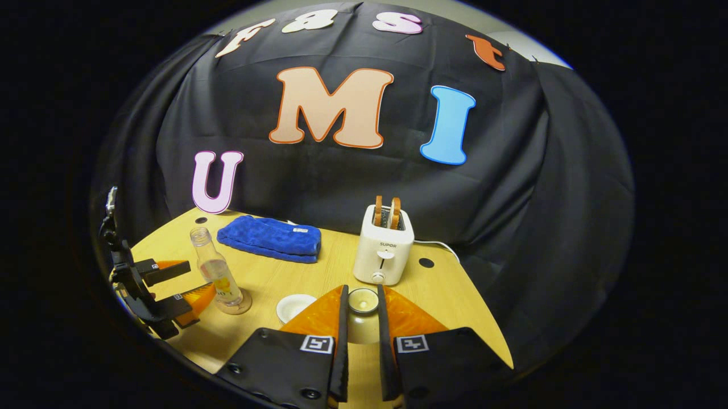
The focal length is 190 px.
The teacup lid at (363, 301) lies at roughly 0.125 m from the camera.
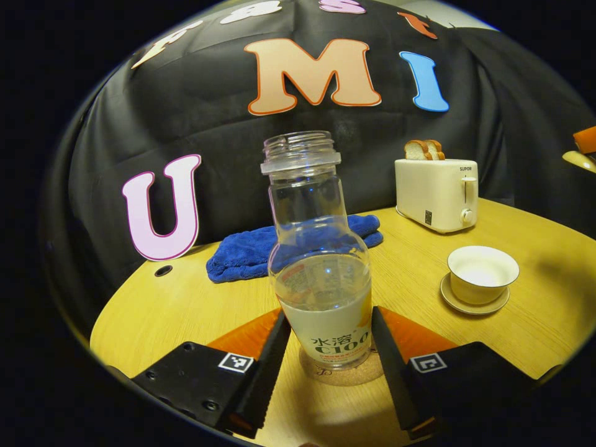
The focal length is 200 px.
The spot at pixel (175, 276) lies at roughly 0.346 m from the camera.
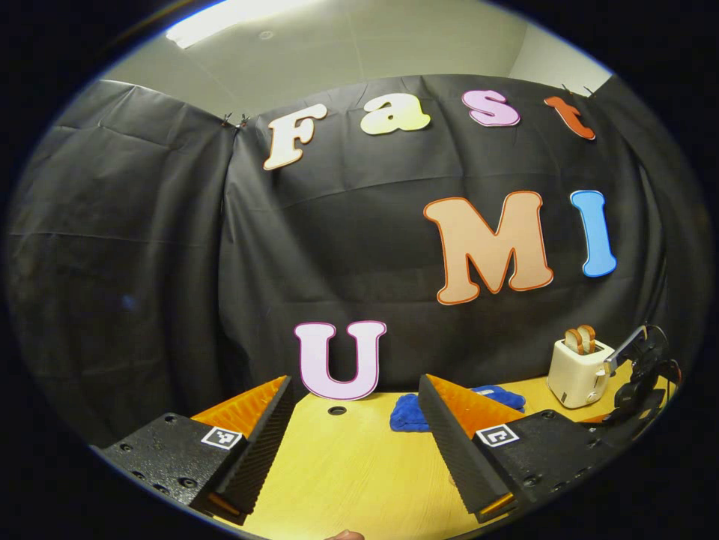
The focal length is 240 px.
The spot at pixel (172, 160) lies at roughly 0.611 m from the camera.
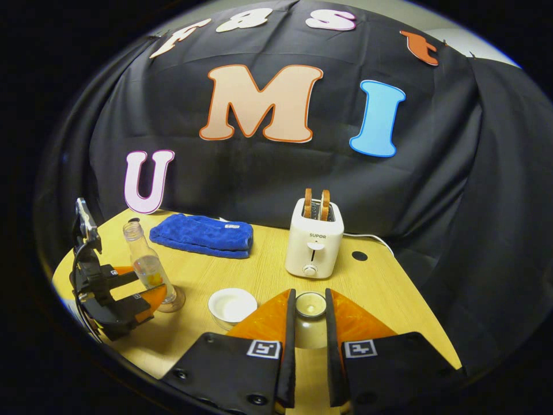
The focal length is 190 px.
The toaster at (314, 245) lies at roughly 0.381 m from the camera.
